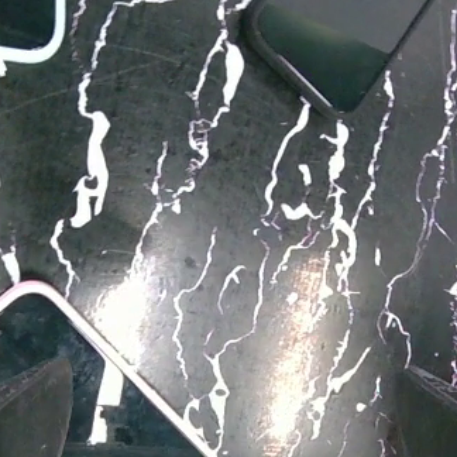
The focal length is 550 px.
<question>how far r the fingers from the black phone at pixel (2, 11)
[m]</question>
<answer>0.176m</answer>
